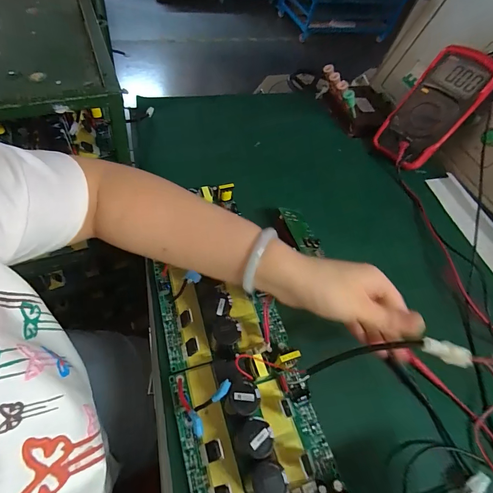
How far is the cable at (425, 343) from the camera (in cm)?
30.3
